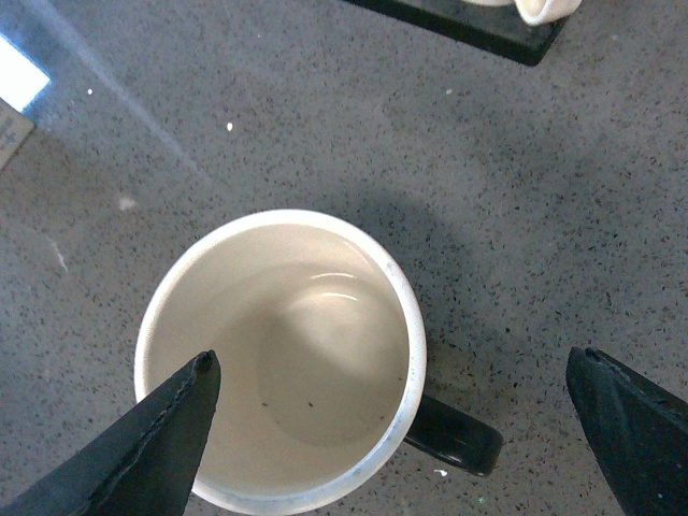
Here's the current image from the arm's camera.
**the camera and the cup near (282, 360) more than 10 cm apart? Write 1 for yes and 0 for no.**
1

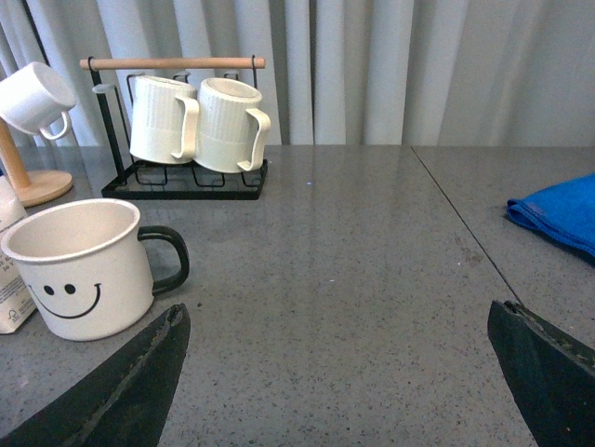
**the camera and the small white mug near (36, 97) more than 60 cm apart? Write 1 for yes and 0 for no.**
0

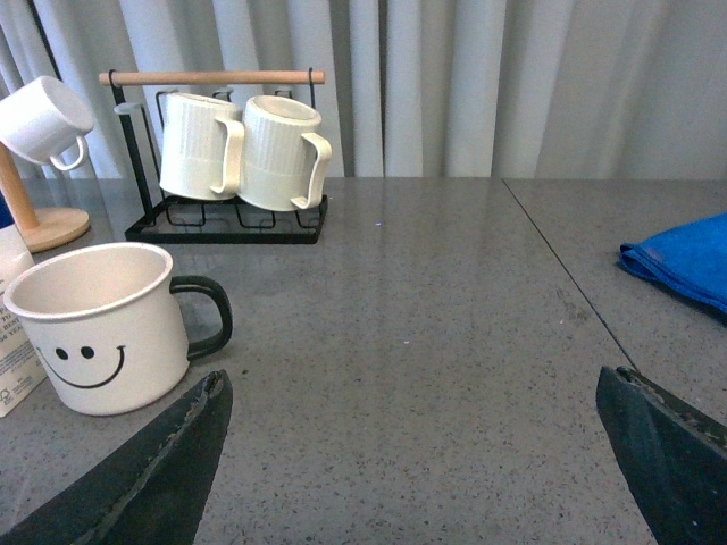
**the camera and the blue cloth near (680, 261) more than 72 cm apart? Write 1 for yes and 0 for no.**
0

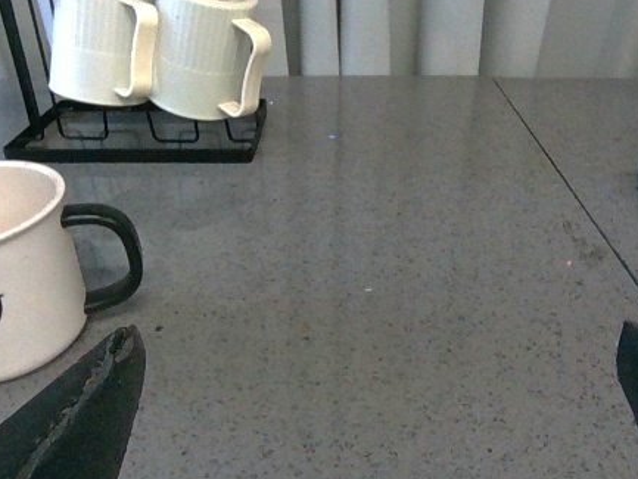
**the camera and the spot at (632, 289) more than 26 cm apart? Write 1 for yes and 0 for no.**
1

